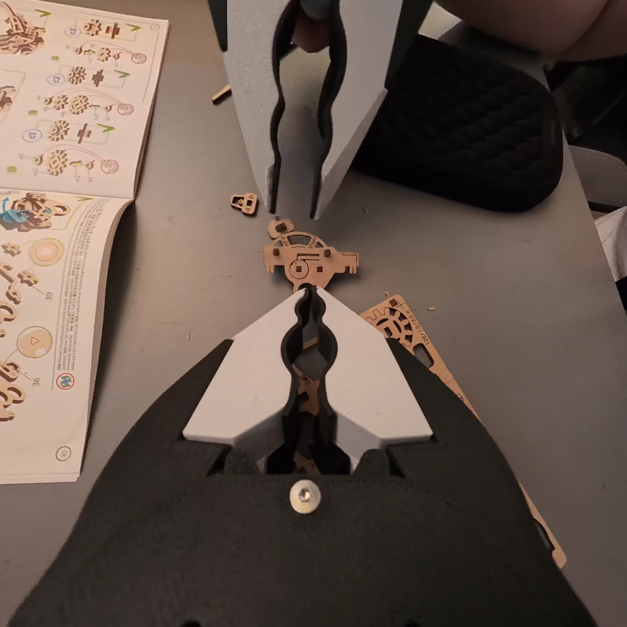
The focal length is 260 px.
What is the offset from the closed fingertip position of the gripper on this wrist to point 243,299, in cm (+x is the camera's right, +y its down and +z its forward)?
(-4.0, 0.6, 0.1)

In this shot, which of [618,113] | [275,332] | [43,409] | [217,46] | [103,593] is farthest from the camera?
[618,113]

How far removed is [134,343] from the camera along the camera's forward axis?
0.461ft

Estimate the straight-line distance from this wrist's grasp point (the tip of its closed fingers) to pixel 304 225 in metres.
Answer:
0.047

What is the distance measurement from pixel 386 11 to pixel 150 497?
17.6 cm

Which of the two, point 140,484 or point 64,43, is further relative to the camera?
point 64,43

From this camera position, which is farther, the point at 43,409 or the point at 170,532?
the point at 43,409

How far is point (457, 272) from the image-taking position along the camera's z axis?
0.581ft

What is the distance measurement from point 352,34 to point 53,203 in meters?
0.170

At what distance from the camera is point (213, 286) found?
154 millimetres

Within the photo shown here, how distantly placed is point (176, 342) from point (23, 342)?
66mm

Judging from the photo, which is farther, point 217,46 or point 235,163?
point 217,46

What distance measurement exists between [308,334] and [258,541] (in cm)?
11.2

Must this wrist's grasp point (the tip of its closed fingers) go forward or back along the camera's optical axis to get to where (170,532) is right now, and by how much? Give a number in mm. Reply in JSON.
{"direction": "back", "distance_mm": 107}

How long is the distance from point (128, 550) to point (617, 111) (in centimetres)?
203.0

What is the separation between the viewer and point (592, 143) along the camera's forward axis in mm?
1212

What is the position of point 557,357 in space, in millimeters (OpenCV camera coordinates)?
(158, 29, 171)

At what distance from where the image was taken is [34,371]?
0.125 metres

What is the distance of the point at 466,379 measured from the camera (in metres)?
0.159

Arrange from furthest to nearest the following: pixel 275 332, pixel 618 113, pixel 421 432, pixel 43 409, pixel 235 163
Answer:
pixel 618 113 > pixel 235 163 > pixel 43 409 > pixel 275 332 > pixel 421 432

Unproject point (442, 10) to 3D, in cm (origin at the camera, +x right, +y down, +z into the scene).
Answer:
(11.9, -28.0, 24.3)

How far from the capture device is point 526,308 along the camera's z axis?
17.7 centimetres

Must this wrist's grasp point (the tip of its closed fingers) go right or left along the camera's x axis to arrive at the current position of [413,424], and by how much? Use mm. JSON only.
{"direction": "right", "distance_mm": 26}

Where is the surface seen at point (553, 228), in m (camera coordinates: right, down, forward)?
(0.179, -0.063, 0.197)

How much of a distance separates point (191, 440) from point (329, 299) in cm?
7.6

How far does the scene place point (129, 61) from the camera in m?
0.184

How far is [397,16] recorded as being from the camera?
0.344 ft
